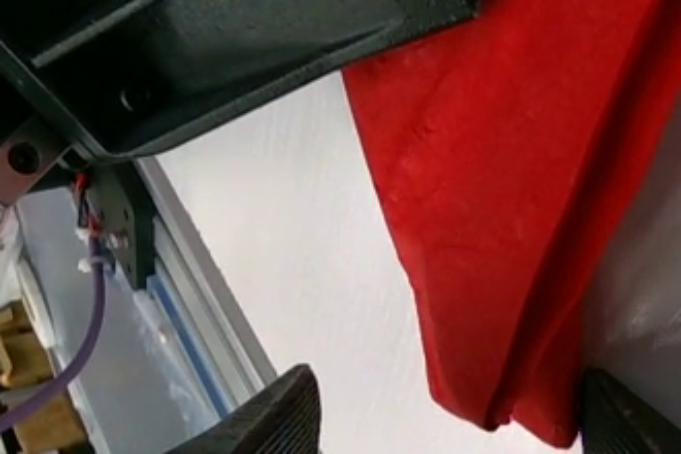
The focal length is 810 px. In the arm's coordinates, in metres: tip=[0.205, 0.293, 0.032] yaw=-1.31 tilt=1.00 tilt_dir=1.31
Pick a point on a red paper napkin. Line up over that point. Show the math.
Red paper napkin: pixel (510, 128)
Spot straight below the gripper: (460, 380)
Offset right in the picture: about 0.009 m
Offset up in the picture: about 0.048 m
Picture right, in the arm's axes = (cos(yaw), sin(yaw)) = (cos(-1.31), sin(-1.31)) = (0.258, -0.966)
Picture up, in the arm's axes = (-sin(yaw), cos(yaw)) = (0.966, 0.258)
Move = offset right * picture right + offset up * picture up = 0.009 * (0.258, -0.966) + 0.048 * (0.966, 0.258) = (0.049, 0.004) m
New position = tip + move = (0.205, 0.293) + (0.049, 0.004) = (0.254, 0.297) m
Length of the move = sqrt(0.049^2 + 0.004^2) = 0.049 m
Lined up before the move (within 0.02 m)? 0.049 >= 0.02, so no
